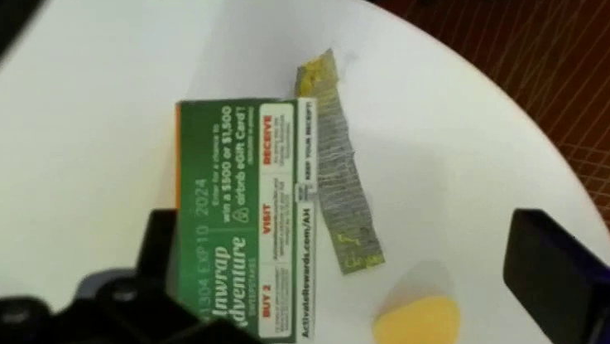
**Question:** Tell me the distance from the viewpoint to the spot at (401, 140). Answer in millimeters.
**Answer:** 352

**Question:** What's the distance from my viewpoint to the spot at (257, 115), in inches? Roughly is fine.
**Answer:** 8

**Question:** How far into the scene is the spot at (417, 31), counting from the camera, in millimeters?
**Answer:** 347

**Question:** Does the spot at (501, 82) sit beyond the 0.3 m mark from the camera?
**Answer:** Yep.

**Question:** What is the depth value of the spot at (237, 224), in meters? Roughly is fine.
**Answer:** 0.22

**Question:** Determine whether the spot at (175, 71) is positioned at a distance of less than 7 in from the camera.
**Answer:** Nope.

